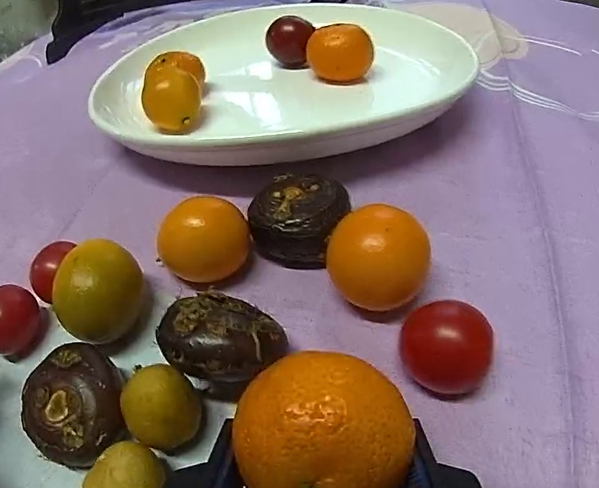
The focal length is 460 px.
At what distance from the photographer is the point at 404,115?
0.201m

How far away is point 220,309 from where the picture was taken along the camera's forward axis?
0.135m

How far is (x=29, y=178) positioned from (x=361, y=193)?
22.0 cm

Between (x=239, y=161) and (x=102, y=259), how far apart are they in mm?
82

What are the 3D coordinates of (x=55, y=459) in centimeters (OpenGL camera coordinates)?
(-8.2, -6.7, -12.3)

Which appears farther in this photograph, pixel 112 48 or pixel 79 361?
pixel 112 48

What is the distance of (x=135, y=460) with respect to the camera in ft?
0.365

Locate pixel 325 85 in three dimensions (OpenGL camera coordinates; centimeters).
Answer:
(1.6, 10.8, -29.6)

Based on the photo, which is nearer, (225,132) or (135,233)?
(135,233)

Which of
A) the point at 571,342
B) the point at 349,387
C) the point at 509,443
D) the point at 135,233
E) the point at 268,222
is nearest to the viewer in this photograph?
the point at 349,387

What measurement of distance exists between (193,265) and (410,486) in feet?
0.371

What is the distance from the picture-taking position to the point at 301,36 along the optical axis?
30.3cm

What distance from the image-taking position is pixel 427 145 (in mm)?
241

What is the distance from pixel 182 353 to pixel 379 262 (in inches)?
2.72

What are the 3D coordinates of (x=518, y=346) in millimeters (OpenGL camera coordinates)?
(78, -35, -146)

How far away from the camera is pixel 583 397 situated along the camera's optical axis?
126 mm

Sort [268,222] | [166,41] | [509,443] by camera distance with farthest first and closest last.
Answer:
[166,41], [268,222], [509,443]

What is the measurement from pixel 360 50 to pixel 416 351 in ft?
0.705

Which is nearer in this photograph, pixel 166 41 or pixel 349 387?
pixel 349 387

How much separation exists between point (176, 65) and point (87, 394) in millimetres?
221

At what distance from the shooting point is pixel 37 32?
123.0cm

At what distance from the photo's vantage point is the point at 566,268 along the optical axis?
167 mm

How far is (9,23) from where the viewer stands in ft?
3.980
